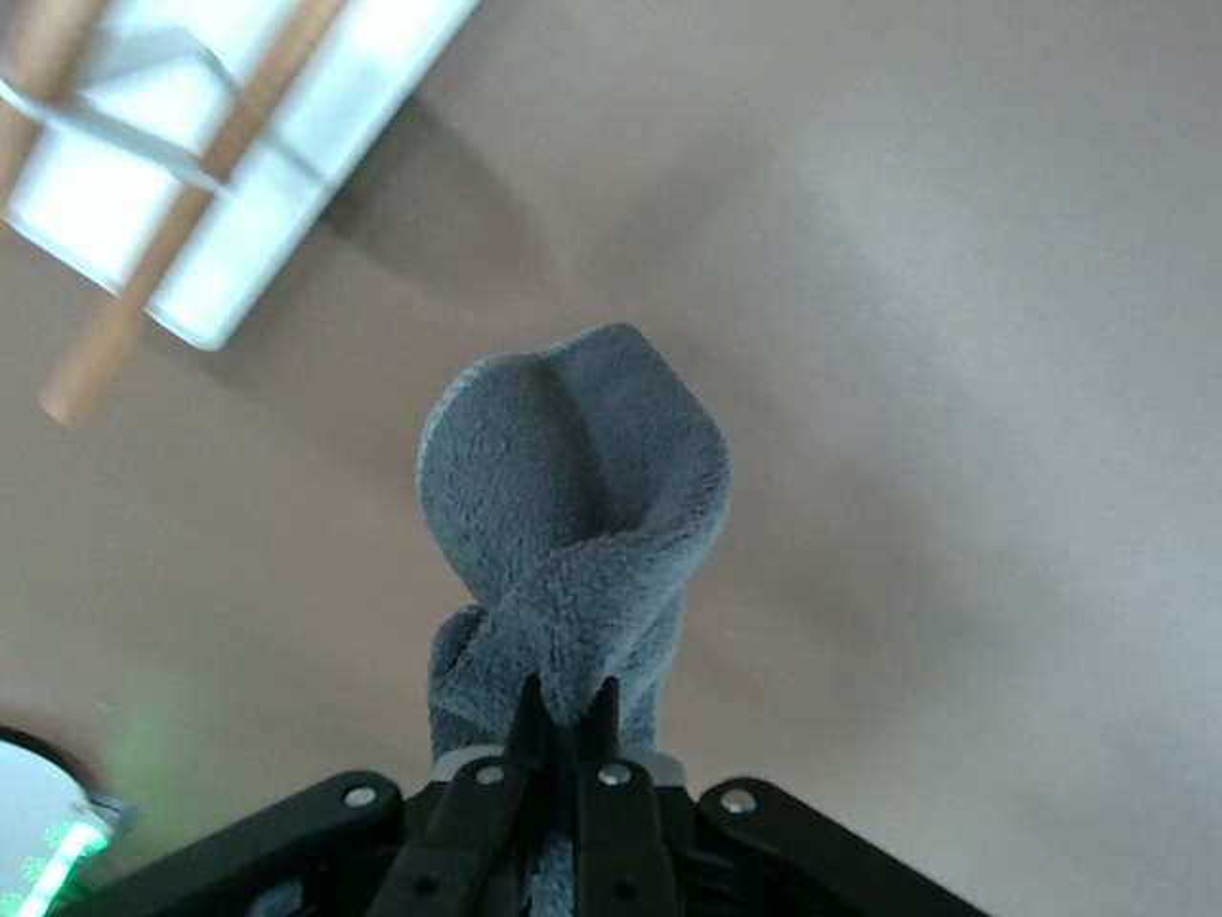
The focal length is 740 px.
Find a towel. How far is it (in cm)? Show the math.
Pixel: (575, 467)
Endpoints: (437, 542), (716, 534)
Size in the image = sqrt((716 - 437)**2 + (542 - 534)**2) = 279 px
Real size ~ 6.6 cm
Depth = focal length * real size / size in the image = 740 * 6.6 / 279 = 17.5 cm
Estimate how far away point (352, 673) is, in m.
0.516
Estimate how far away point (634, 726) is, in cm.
15.6
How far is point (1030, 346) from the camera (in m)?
0.416
